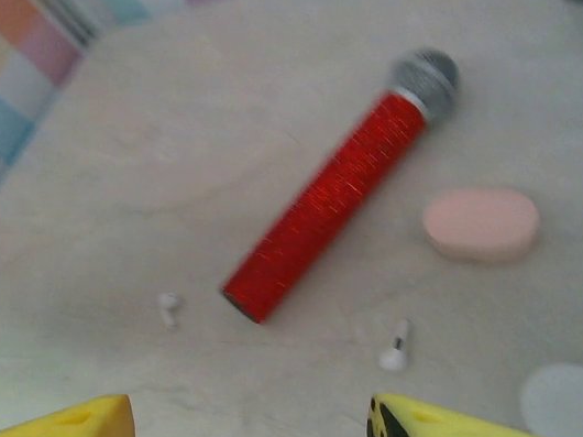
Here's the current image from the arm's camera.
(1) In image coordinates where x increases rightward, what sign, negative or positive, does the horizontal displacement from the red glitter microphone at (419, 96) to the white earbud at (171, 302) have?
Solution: Negative
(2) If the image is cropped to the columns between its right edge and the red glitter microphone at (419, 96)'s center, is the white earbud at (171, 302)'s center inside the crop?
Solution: No
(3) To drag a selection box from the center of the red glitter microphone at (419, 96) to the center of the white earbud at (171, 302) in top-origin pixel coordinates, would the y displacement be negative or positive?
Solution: Positive
